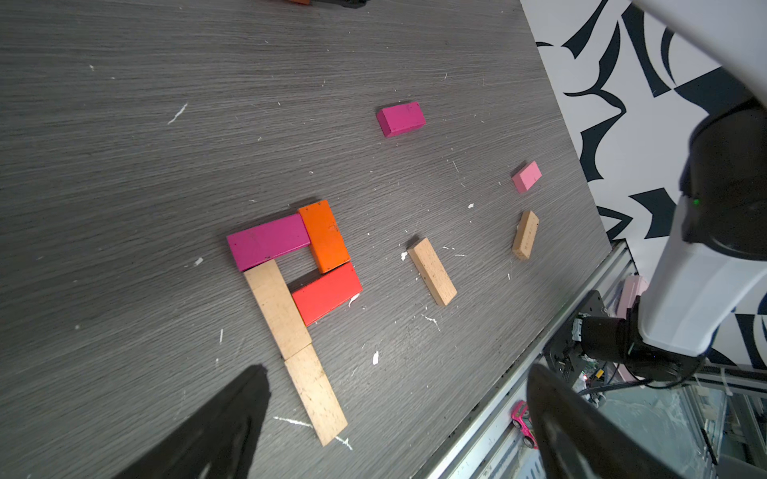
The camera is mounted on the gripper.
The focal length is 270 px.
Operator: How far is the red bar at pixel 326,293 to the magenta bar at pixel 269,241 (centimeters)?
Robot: I get 6.5 cm.
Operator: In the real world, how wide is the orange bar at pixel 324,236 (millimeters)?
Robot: It measures about 28 mm.
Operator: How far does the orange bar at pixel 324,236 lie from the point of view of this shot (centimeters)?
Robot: Close to 25.1 cm.
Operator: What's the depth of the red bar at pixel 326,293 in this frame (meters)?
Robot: Looks like 0.242 m.
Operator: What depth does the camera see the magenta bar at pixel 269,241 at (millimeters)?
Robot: The camera is 226 mm from the magenta bar at pixel 269,241.
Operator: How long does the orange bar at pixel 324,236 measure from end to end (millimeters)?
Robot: 61 mm end to end.
